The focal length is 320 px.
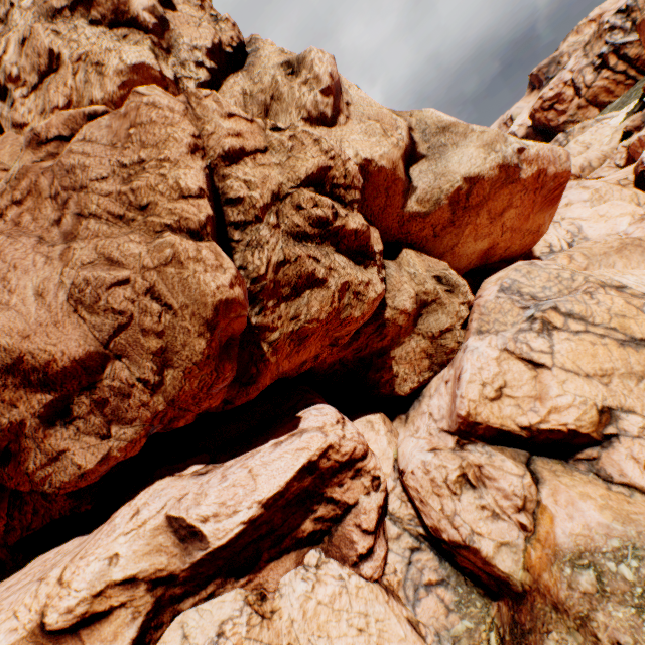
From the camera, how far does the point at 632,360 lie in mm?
8930

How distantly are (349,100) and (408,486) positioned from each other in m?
13.3

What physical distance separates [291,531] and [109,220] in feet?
32.2

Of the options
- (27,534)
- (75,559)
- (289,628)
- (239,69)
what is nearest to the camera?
(75,559)

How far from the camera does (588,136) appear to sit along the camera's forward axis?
87.6 feet

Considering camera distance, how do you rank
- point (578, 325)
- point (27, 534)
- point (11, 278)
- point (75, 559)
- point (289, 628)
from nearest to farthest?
point (11, 278) < point (75, 559) < point (289, 628) < point (578, 325) < point (27, 534)

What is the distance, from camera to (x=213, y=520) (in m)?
7.63

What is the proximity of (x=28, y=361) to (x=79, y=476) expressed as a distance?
10.3 feet

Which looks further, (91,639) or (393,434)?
(393,434)

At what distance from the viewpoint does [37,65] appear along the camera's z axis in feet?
39.2

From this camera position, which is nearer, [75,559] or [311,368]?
[75,559]

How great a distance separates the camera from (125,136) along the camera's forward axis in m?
7.89

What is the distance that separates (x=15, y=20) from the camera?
40.2 ft

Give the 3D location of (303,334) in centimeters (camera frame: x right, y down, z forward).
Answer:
(-56, 35, 963)

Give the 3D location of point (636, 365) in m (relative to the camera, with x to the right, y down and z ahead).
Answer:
(8.63, 1.18, 8.87)

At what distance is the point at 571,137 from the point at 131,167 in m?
52.0

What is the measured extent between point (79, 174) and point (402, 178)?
9.35 m

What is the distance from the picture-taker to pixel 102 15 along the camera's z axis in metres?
11.6

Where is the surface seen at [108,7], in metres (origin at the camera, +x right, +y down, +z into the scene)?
(-7.63, -11.22, 11.49)

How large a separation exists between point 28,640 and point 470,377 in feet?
39.8

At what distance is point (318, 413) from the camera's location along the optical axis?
10.6 metres

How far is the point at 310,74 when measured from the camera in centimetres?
1035

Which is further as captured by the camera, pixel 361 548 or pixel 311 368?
pixel 311 368
